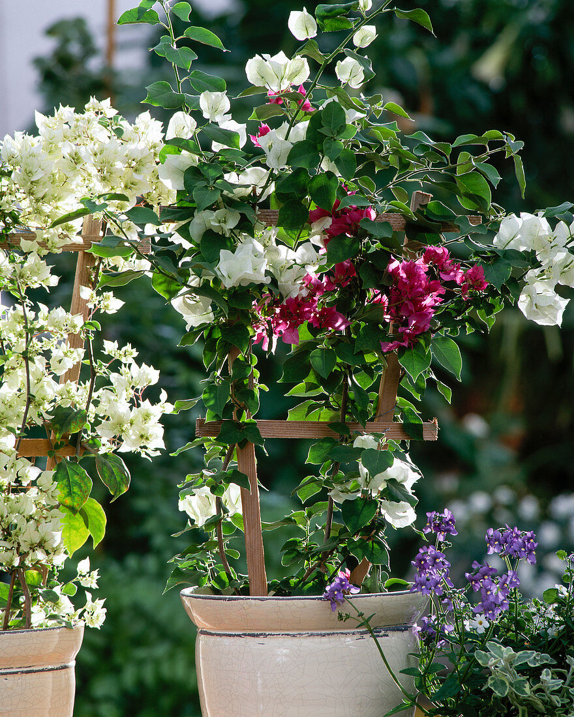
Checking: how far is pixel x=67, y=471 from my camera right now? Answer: 4.3 ft
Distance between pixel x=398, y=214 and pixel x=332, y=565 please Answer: 1.4 ft
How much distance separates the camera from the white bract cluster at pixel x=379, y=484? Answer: 4.1 ft
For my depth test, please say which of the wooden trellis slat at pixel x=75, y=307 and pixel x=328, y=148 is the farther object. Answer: the wooden trellis slat at pixel x=75, y=307
